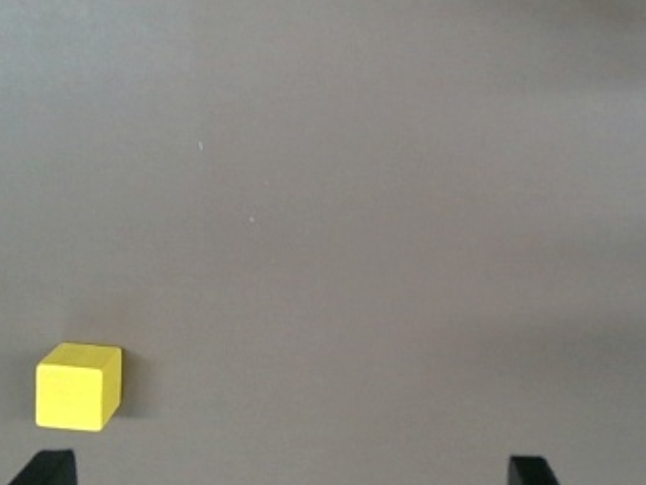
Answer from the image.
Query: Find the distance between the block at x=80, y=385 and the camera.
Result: Approx. 53 centimetres.
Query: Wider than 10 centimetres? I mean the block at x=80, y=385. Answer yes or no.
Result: No.
